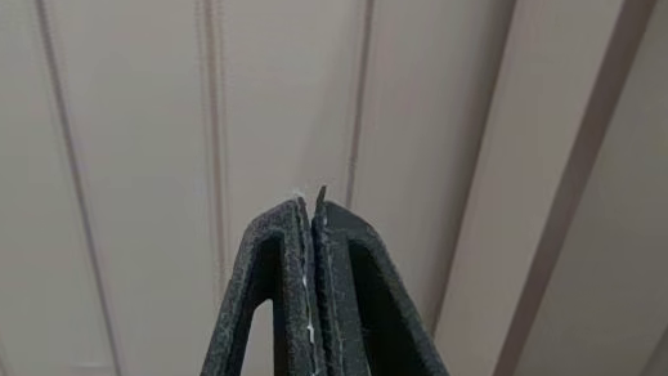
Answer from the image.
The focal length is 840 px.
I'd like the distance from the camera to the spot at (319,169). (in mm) 743 mm, roughly.
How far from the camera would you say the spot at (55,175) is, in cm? It's roughly 69 cm from the lens.
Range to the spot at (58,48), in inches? It's about 24 in away.
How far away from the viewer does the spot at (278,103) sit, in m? 0.68 m, roughly.
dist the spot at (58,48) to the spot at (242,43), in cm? 14 cm
